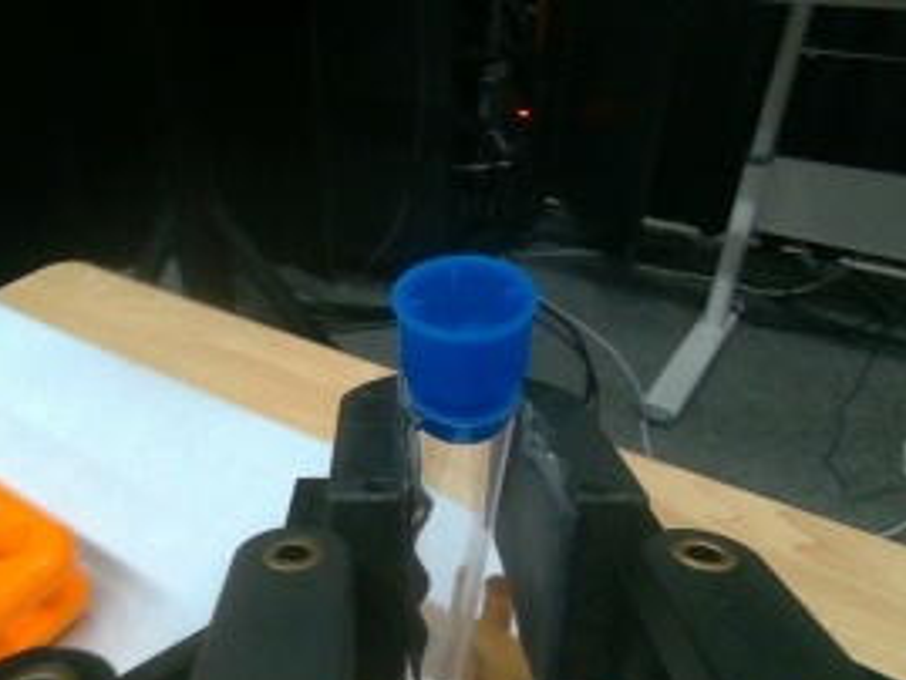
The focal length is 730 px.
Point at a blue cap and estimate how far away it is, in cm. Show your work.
Position in the image: (466, 294)
Edge pixels: (464, 257), (464, 442)
Apparent size = 442 - 257 = 185 px
Physical size ≈ 1.9 cm
Depth = focal length · physical size / apparent size = 730 · 1.9 / 185 = 7.5 cm
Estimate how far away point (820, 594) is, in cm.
31.6
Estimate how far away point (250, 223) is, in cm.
158.3
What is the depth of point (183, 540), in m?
0.325
